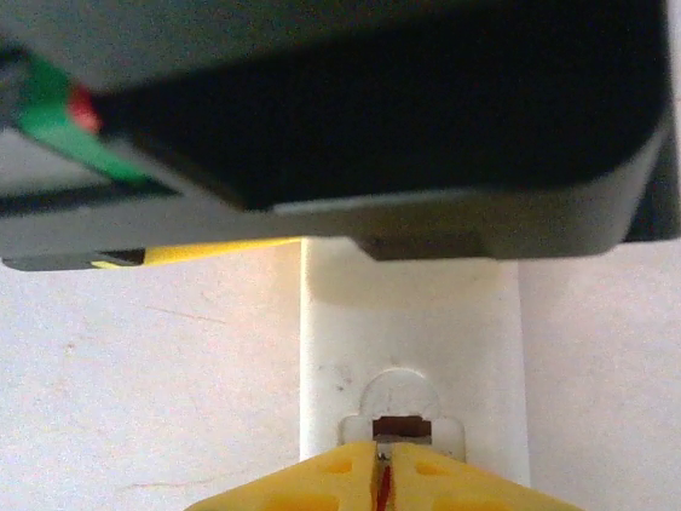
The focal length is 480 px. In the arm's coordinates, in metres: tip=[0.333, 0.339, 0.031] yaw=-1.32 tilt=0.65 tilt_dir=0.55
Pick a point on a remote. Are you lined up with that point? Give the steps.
Remote: pixel (413, 339)
Spot straight below the gripper: (403, 445)
Offset right in the picture ≈ 0.006 m
Offset up in the picture ≈ 0.024 m
Picture right, in the arm's axes = (cos(yaw), sin(yaw)) = (cos(-1.32), sin(-1.32)) = (0.248, -0.969)
Picture up, in the arm's axes = (-sin(yaw), cos(yaw)) = (0.969, 0.248)
Move = offset right × picture right + offset up × picture up = 0.006 × (0.248, -0.969) + 0.024 × (0.969, 0.248) = (0.025, 0.000) m
Goal = tip + move = (0.333, 0.339) + (0.025, 0.000) = (0.358, 0.339) m
Distance to move = √(0.025² + 0.000²) = 0.025 m
Lined up (within 0.02 m)? 0.025 ≥ 0.02, so no
